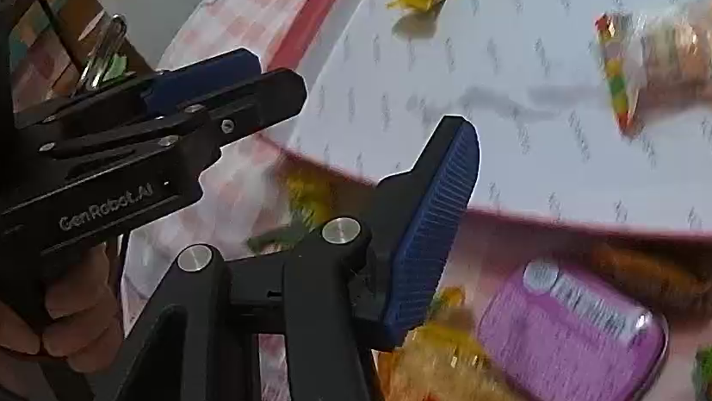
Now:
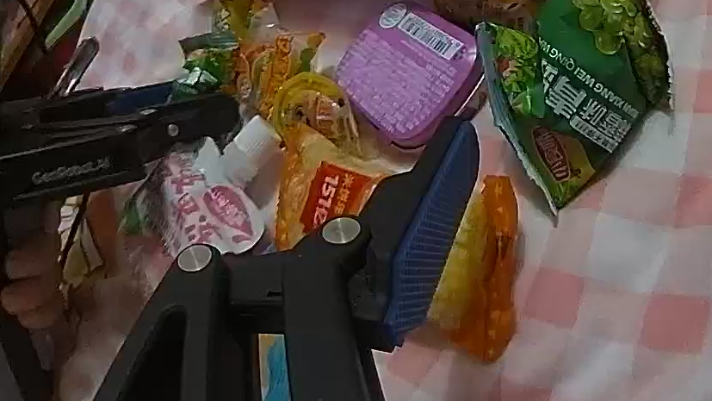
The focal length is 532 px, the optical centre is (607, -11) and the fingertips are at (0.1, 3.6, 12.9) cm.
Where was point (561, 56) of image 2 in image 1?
out of view
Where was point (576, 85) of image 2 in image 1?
out of view
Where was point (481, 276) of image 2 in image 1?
out of view
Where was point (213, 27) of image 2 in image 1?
[292, 217]
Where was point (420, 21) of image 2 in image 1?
[580, 288]
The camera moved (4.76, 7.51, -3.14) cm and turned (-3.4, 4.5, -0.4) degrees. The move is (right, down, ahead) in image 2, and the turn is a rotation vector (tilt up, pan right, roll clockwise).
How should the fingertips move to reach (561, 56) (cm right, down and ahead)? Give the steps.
In image 1: out of view, so can't triangulate
Depth by eye ≈ 14.0 cm
Right of the camera = (x − centre x) × depth ÷ focal length = (561 − 607) × 14.0 ÷ 532 = -1.2 cm
Down from the camera = (y − centre y) × depth ÷ focal length = (56 − (-11)) × 14.0 ÷ 532 = 1.8 cm
From the fingertips = (right, down, depth) − fingertips = (-1.2, 1.8, 14.0) − (0.1, 3.6, 12.9) = (-1.3, -1.8, 1.1) cm
Is that point where the fingertips would close? no
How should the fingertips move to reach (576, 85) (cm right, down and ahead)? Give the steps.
In image 1: out of view, so can't triangulate
Depth by eye ≈ 13.9 cm
Right of the camera = (x − centre x) × depth ÷ focal length = (576 − 607) × 13.9 ÷ 532 = -0.8 cm
Down from the camera = (y − centre y) × depth ÷ focal length = (85 − (-11)) × 13.9 ÷ 532 = 2.5 cm
From the fingertips = (right, down, depth) − fingertips = (-0.8, 2.5, 13.9) − (0.1, 3.6, 12.9) = (-0.9, -1.1, 1.0) cm
Is that point where the fingertips would close? maybe
